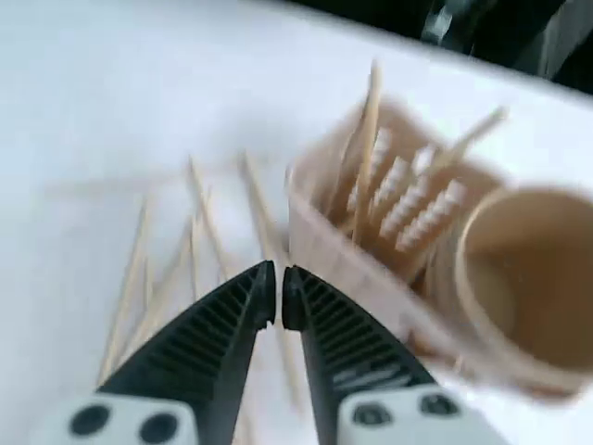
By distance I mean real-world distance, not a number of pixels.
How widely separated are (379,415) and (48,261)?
32.5 centimetres

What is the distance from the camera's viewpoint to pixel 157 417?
0.073 meters

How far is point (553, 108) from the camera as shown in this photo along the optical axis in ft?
1.274

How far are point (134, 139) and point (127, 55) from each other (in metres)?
0.093

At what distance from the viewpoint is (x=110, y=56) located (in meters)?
0.393

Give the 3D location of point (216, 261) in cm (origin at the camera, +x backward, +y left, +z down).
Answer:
(-32.7, 7.1, 3.1)

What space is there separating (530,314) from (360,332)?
0.142m

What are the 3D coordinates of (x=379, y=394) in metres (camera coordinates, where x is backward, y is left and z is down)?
(-0.080, -0.014, 0.033)

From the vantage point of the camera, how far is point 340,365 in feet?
0.303

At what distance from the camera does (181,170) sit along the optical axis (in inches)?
13.94

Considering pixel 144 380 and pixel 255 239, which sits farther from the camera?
pixel 255 239

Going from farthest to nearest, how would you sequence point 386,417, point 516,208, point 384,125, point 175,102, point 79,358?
point 175,102 → point 79,358 → point 384,125 → point 516,208 → point 386,417

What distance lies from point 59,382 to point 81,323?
0.137ft

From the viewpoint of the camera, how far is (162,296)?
0.316 meters

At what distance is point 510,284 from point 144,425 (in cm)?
20.2

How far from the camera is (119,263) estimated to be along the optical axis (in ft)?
1.062

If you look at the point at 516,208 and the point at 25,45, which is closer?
the point at 516,208

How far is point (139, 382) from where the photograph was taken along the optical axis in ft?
0.278

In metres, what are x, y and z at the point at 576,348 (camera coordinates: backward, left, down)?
(-0.164, -0.106, 0.049)

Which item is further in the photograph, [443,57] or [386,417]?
[443,57]

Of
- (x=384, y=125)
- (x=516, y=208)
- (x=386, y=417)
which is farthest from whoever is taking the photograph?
(x=384, y=125)

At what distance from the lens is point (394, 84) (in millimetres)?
395

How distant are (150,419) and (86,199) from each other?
0.313 meters
